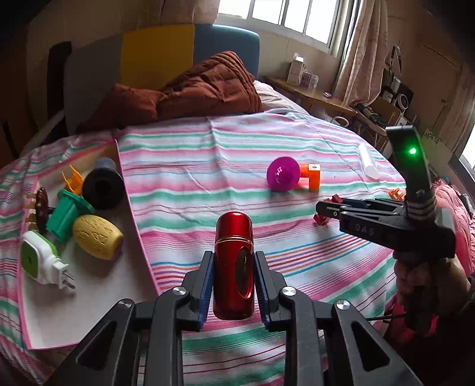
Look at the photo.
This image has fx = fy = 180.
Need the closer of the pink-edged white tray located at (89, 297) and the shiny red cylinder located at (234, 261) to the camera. Closer: the shiny red cylinder
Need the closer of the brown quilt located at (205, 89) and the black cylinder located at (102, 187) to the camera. Closer: the black cylinder
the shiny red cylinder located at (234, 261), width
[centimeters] Approximately 2.3 centimeters.
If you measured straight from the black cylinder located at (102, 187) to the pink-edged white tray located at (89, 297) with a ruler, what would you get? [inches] Around 5.1 inches.
